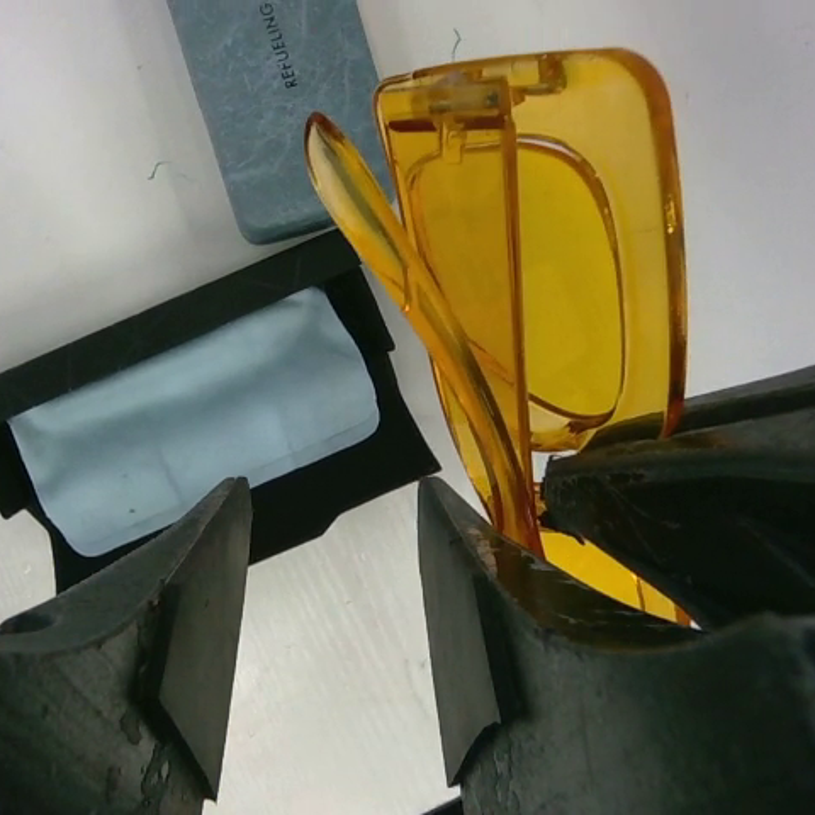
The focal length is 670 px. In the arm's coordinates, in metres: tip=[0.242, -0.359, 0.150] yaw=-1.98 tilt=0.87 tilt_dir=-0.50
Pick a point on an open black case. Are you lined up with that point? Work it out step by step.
Open black case: pixel (348, 484)
Where the gripper would land if lowered vertically: (302, 448)
Gap right in the image ≈ 0.018 m
Gap up in the image ≈ -0.014 m
Image right, in the arm's axes = (cos(yaw), sin(yaw)) = (cos(-1.98), sin(-1.98)) = (-0.398, -0.917)
Image up, in the arm's axes = (-sin(yaw), cos(yaw)) = (0.917, -0.398)
Move = gap right * image right + gap up * image up = 0.018 * (-0.398, -0.917) + (-0.014) * (0.917, -0.398) = (-0.020, -0.011) m
New position = tip + move = (0.242, -0.359) + (-0.020, -0.011) = (0.222, -0.370) m
Distance to move = sqrt((-0.020)^2 + (-0.011)^2) = 0.023 m
Lined up (within 0.02 m)? 0.023 >= 0.02, so no
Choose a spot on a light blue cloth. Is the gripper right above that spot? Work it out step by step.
Light blue cloth: pixel (196, 418)
Where the gripper would land if lowered vertically: (302, 448)
Gap right in the image ≈ -0.043 m
Gap up in the image ≈ 0.012 m
Image right, in the arm's axes = (cos(yaw), sin(yaw)) = (cos(-1.98), sin(-1.98)) = (-0.398, -0.917)
Image up, in the arm's axes = (-sin(yaw), cos(yaw)) = (0.917, -0.398)
Move = gap right * image right + gap up * image up = -0.043 * (-0.398, -0.917) + 0.012 * (0.917, -0.398) = (0.028, 0.035) m
New position = tip + move = (0.242, -0.359) + (0.028, 0.035) = (0.270, -0.324) m
Distance to move = sqrt(0.028^2 + 0.035^2) = 0.045 m
Lined up (within 0.02 m)? 0.045 >= 0.02, so no
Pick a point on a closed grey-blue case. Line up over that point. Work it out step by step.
Closed grey-blue case: pixel (272, 102)
Where the gripper would land if lowered vertically: (302, 448)
Gap right in the image ≈ -0.012 m
Gap up in the image ≈ 0.128 m
Image right, in the arm's axes = (cos(yaw), sin(yaw)) = (cos(-1.98), sin(-1.98)) = (-0.398, -0.917)
Image up, in the arm's axes = (-sin(yaw), cos(yaw)) = (0.917, -0.398)
Move = gap right * image right + gap up * image up = -0.012 * (-0.398, -0.917) + 0.128 * (0.917, -0.398) = (0.122, -0.040) m
New position = tip + move = (0.242, -0.359) + (0.122, -0.040) = (0.364, -0.399) m
Distance to move = sqrt(0.122^2 + (-0.040)^2) = 0.128 m
Lined up already (within 0.02 m)? 0.128 >= 0.02, so no
